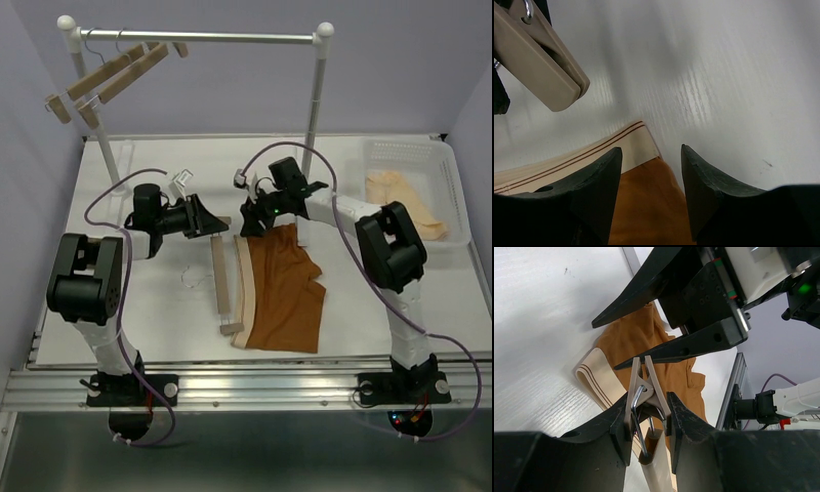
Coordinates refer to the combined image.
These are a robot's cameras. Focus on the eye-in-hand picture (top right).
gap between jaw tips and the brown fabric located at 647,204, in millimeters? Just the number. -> 58
